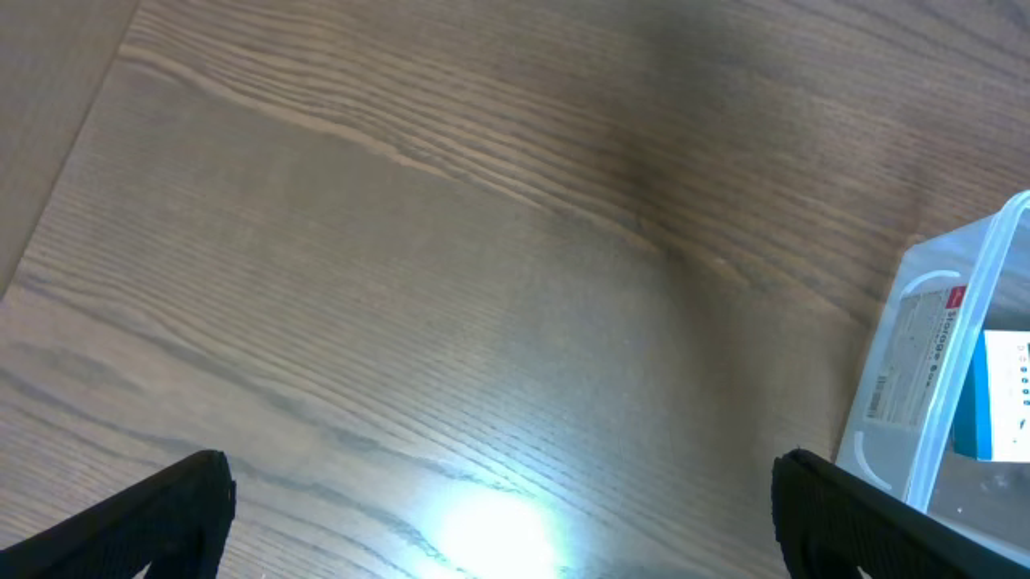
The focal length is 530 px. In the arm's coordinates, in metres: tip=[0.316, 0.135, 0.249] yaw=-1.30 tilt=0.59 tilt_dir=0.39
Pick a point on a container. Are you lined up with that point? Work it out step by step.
Container: pixel (959, 291)
Where the gripper would land: (544, 391)
Error right in the image ≈ 0.227 m
Error up in the image ≈ 0.060 m
Image right, in the arm's axes = (cos(yaw), sin(yaw)) = (cos(-1.30), sin(-1.30)) = (0.267, -0.964)
Image up, in the arm's axes = (-sin(yaw), cos(yaw)) = (0.964, 0.267)
Move = error right × image right + error up × image up = 0.227 × (0.267, -0.964) + 0.060 × (0.964, 0.267) = (0.118, -0.203) m
New position = tip + move = (0.316, 0.135) + (0.118, -0.203) = (0.434, -0.068) m
Distance to move = √(0.118² + (-0.203)²) = 0.235 m
Lined up (within 0.02 m)? 0.235 ≥ 0.02, so no
